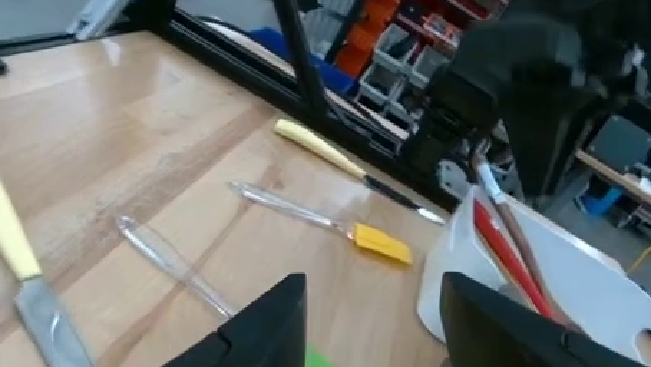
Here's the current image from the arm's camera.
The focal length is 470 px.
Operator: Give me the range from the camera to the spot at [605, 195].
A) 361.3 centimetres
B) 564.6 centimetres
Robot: A
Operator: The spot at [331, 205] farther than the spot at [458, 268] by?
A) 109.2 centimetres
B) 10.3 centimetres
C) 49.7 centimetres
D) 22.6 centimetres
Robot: B
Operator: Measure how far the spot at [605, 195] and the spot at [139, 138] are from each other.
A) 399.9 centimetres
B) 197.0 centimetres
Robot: A
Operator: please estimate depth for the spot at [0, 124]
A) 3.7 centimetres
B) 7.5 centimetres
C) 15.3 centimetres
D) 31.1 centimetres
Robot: D
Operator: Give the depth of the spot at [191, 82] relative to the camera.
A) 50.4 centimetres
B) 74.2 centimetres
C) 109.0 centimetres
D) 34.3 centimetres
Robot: A
